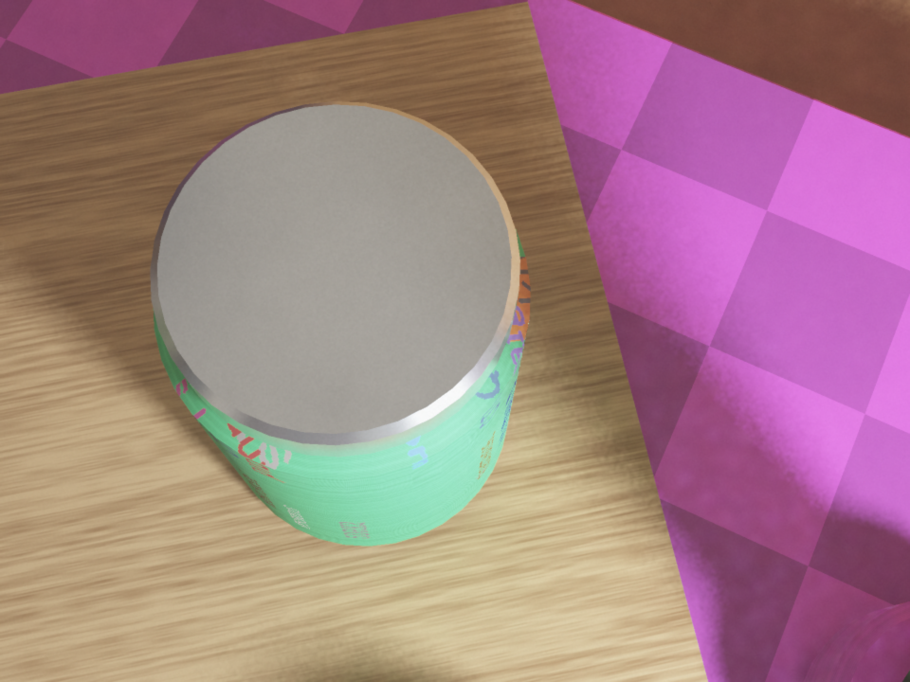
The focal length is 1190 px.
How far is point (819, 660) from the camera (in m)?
0.347
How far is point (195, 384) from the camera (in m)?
0.253
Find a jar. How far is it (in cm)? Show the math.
Position in the image: (345, 316)
Edges: (150, 281), (521, 358)
Span in pixels = sqrt((521 - 150)**2 + (358 - 281)**2) = 379 px
Physical span ~ 8.5 cm
Depth = focal length * physical span / span in pixels = 1190 * 8.5 / 379 = 26.7 cm
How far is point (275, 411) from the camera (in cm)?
25.0
